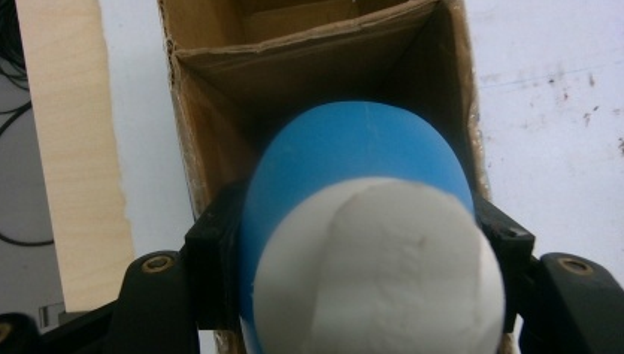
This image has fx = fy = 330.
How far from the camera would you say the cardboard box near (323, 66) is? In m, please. 0.147m
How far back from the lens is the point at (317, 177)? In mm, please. 68mm
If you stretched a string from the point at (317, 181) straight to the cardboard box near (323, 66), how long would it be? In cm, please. 9.5cm
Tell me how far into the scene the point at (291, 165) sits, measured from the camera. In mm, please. 75mm
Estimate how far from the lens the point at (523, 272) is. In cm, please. 7.3cm
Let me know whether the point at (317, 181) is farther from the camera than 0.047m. Yep
